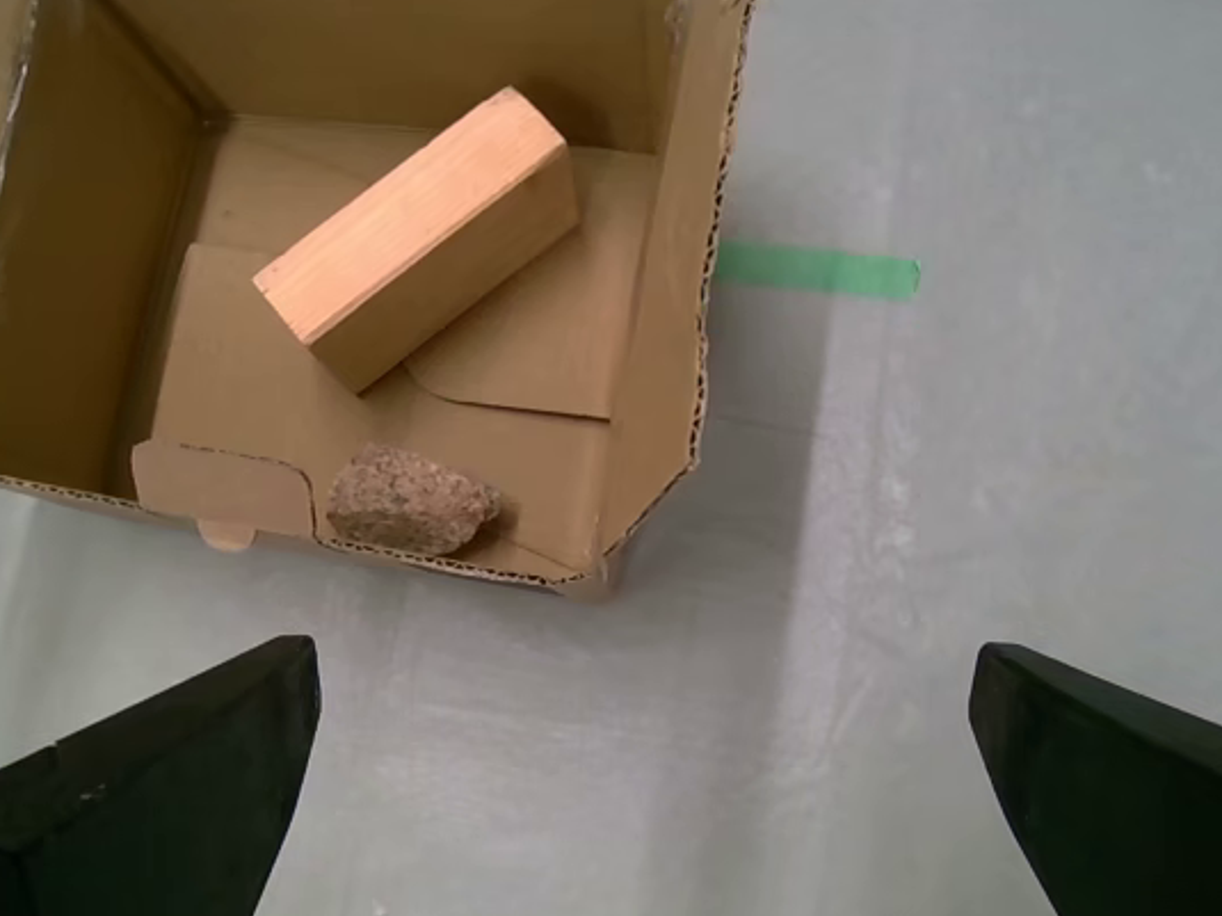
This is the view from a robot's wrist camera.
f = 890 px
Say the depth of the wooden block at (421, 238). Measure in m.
Around 0.331 metres.

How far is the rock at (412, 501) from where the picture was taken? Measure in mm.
About 352 millimetres from the camera.

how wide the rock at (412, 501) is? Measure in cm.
That'd be about 4.0 centimetres.

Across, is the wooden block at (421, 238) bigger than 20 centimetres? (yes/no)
no

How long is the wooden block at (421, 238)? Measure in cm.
Roughly 12.6 centimetres.

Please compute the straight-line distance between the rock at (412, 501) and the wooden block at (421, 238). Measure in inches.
It comes to 4.0 inches.

